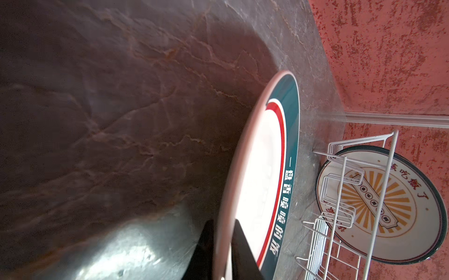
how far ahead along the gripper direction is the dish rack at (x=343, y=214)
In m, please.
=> 0.18
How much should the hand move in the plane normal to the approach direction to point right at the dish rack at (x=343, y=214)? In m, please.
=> 0.28 right and 0.21 down
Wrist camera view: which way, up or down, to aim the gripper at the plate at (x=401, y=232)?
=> down
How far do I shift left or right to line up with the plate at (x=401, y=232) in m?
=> 0.32 right
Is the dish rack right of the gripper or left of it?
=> right
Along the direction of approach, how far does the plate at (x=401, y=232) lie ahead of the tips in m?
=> 0.11
